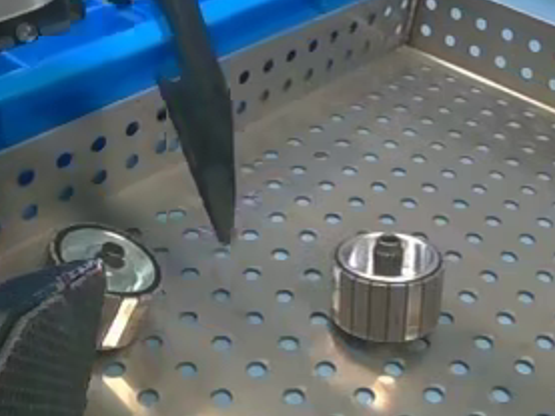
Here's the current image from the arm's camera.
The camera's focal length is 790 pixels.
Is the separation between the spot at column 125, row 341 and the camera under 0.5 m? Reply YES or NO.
YES.
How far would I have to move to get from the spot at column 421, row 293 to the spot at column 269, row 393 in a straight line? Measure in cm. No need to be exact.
6 cm.
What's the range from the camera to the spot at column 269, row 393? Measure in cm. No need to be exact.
24 cm.
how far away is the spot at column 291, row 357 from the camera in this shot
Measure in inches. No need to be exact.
10 in.
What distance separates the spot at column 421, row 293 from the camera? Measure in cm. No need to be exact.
25 cm.
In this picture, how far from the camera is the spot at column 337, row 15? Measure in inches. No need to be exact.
15 in.
